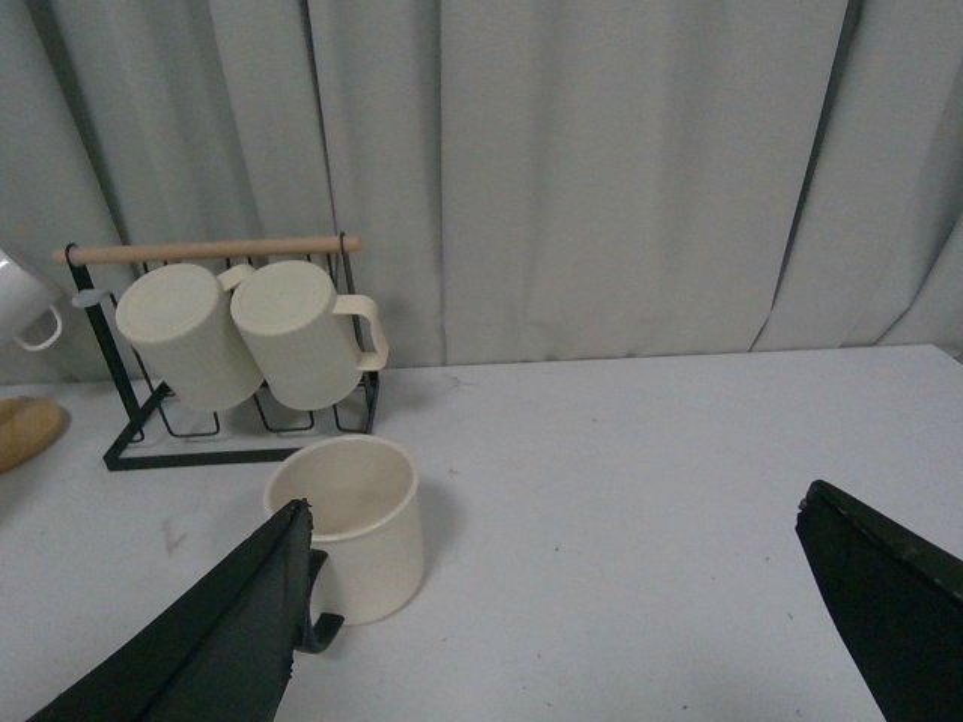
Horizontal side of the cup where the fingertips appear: right
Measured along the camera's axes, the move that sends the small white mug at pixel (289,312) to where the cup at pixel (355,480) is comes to 47 mm right, 120 mm down and 1 mm forward.
